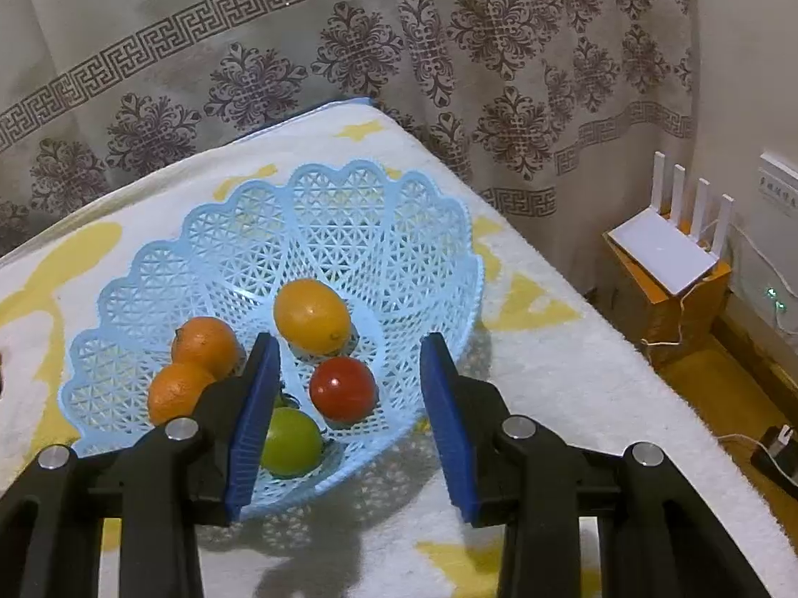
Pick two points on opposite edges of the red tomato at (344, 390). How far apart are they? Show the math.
Actual size ≈ 2.8 cm
Edge pixels: (313, 406), (373, 376)
Apparent size = √((373 − 313)² + (406 − 376)²) = 67 px
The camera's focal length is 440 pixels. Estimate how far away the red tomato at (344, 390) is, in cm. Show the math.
Depth = focal length × actual size ÷ apparent size = 440 × 2.8 ÷ 67 = 18.4 cm
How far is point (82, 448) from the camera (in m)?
0.15
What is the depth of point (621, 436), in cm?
13.7
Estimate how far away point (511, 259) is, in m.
0.23
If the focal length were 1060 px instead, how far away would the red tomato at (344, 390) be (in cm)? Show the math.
Depth = focal length × actual size ÷ apparent size = 1060 × 2.8 ÷ 67 = 44.3 cm
